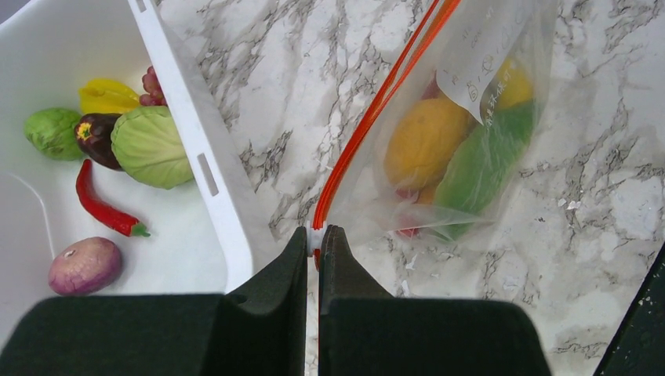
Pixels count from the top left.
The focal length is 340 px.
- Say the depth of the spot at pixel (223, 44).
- 477 millimetres
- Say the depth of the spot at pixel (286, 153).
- 412 millimetres
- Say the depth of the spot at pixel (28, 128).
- 443 millimetres
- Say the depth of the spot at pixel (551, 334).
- 301 millimetres
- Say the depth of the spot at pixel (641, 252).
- 297 millimetres
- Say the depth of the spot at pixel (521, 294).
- 314 millimetres
